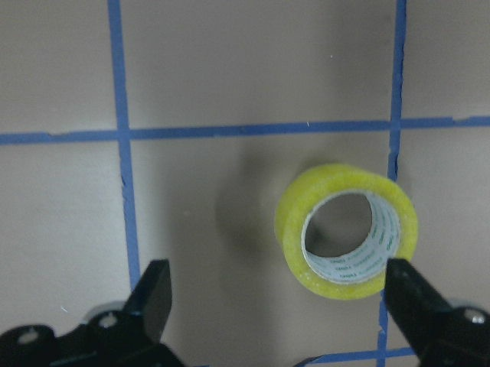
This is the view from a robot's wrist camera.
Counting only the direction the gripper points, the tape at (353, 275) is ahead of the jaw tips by 0.14 metres.
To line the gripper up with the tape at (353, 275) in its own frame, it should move 0.07 metres right and 0.07 metres down.
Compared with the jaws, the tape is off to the right.
